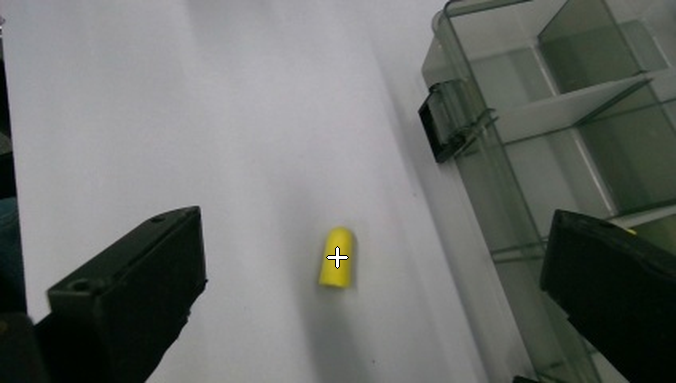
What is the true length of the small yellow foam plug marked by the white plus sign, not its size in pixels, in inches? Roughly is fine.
1 in.
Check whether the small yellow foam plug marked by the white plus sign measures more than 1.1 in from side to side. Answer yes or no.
No.
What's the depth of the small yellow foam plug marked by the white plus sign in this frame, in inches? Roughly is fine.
6 in.
